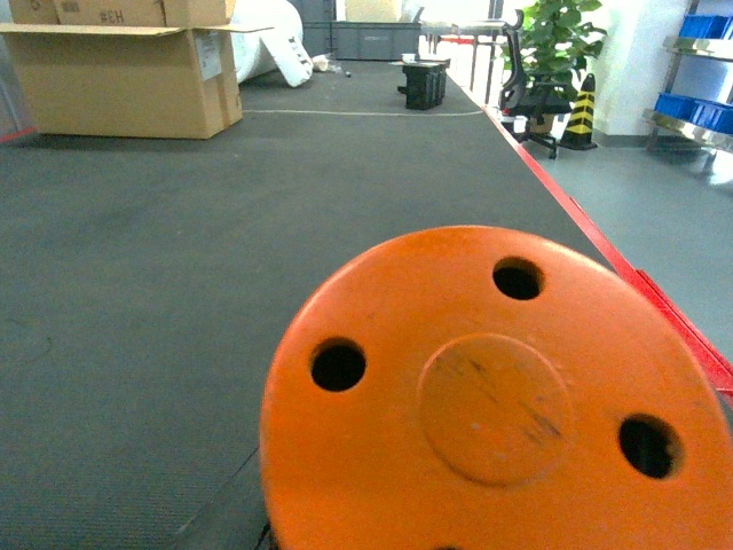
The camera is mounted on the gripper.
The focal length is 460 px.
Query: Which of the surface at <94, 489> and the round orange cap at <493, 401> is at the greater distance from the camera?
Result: surface at <94, 489>
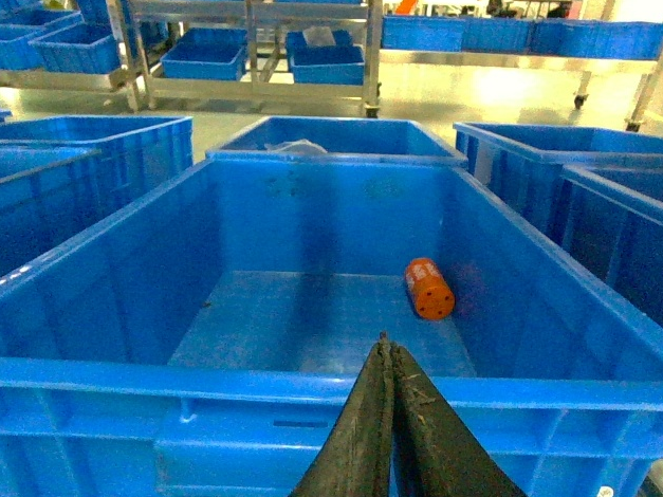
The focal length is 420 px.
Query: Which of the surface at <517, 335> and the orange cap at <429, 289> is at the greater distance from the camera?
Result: orange cap at <429, 289>
